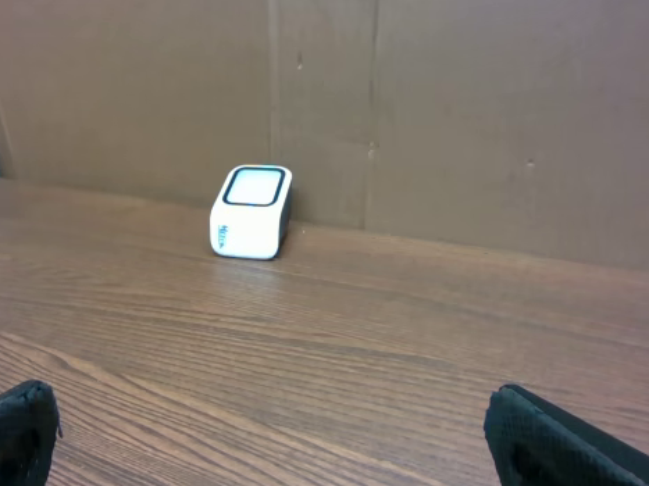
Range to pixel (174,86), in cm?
Depth: 67.6 cm.
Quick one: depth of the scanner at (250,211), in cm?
Roughly 55.4 cm from the viewpoint.
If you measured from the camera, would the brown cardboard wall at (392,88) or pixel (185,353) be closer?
Closer: pixel (185,353)
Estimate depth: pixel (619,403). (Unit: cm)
37.1 cm or so.
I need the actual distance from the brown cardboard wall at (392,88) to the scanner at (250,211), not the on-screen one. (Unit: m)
Close to 0.237 m.
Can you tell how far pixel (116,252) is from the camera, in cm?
58.0 cm from the camera.
